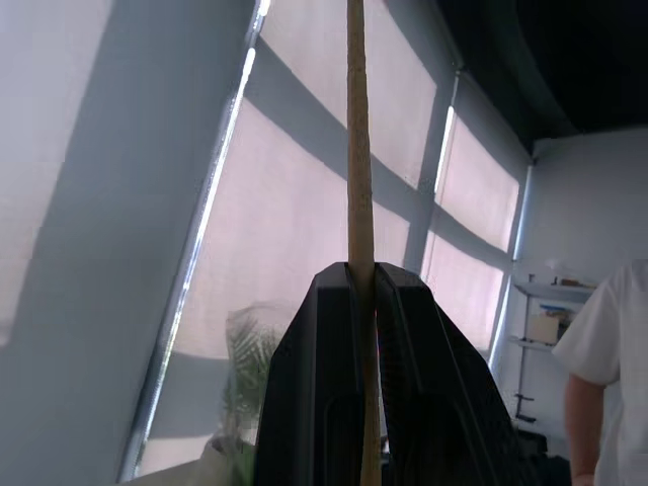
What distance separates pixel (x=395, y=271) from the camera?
It's 89 mm away.
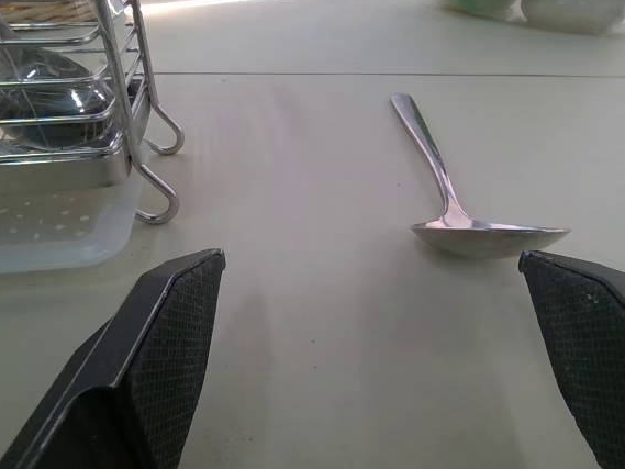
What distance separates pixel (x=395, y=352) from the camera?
It's 116 mm away.
